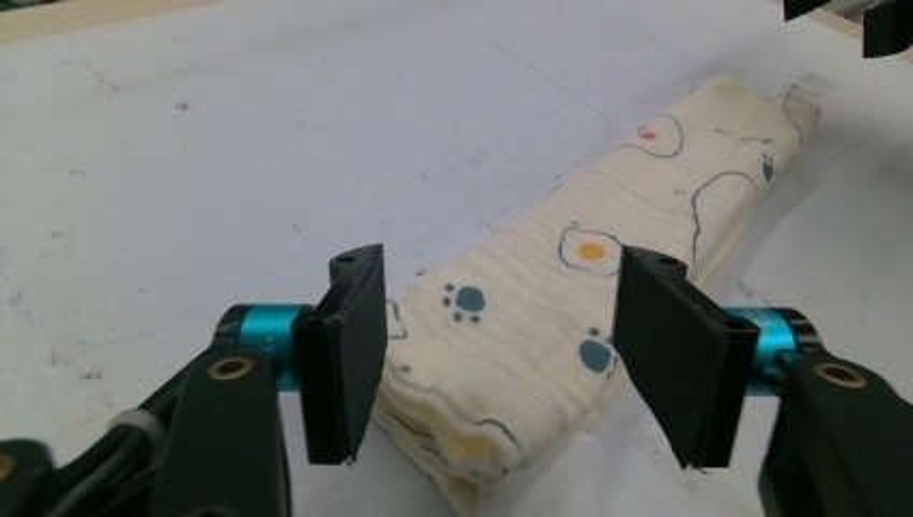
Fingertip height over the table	6.4cm
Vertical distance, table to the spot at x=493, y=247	2.1cm
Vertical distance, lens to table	15.5cm
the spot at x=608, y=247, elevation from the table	2.6cm
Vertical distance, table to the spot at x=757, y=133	2.6cm
